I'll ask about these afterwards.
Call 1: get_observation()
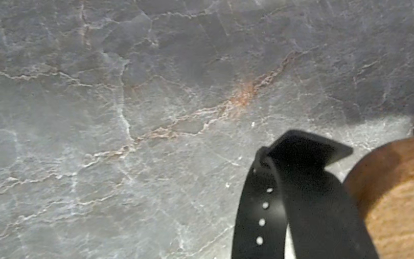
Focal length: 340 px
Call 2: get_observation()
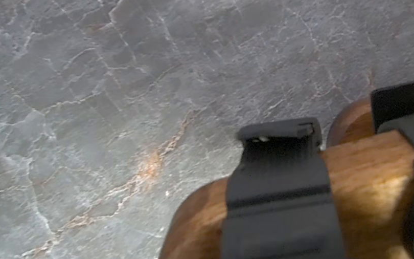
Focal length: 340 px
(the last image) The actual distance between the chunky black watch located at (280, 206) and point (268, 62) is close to 100mm.
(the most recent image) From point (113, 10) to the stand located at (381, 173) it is 153mm.
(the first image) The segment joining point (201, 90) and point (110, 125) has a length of 49mm.
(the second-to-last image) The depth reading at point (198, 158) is 196mm.
